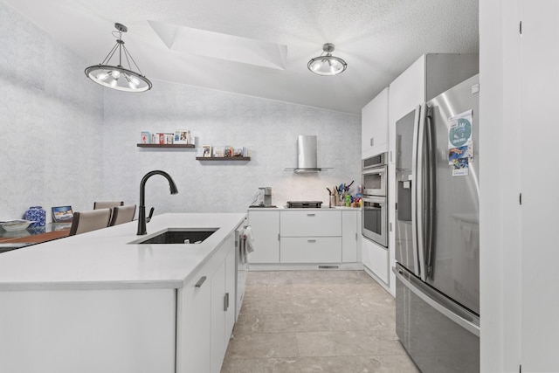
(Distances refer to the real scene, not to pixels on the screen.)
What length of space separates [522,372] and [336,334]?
143 cm

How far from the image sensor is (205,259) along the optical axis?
1061 mm

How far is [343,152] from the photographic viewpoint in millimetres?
4367

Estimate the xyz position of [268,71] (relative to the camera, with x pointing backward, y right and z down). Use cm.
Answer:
(-328, -14, -144)

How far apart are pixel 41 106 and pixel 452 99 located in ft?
13.9

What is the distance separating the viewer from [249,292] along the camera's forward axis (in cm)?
296

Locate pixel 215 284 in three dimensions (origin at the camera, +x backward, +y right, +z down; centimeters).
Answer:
(-131, -32, 49)

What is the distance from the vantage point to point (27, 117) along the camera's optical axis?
3004 millimetres

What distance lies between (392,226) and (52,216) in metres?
4.14

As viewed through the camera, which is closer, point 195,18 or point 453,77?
point 453,77

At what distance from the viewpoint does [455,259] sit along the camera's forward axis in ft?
4.14

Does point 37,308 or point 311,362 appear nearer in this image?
point 37,308

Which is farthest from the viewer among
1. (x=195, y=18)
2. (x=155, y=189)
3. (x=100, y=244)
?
(x=155, y=189)

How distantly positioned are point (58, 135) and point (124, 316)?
3735 millimetres

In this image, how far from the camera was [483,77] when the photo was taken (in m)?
1.01

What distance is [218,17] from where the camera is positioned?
2277mm

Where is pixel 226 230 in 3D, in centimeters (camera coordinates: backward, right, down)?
(-171, -34, 28)

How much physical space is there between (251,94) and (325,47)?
80.4 inches

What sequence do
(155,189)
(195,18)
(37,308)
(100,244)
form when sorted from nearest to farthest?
(37,308), (100,244), (195,18), (155,189)

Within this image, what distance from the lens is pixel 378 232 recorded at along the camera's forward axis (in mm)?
3105

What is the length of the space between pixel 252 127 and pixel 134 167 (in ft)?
6.81

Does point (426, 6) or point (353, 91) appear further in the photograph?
point (353, 91)

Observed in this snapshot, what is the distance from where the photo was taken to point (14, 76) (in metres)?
2.86
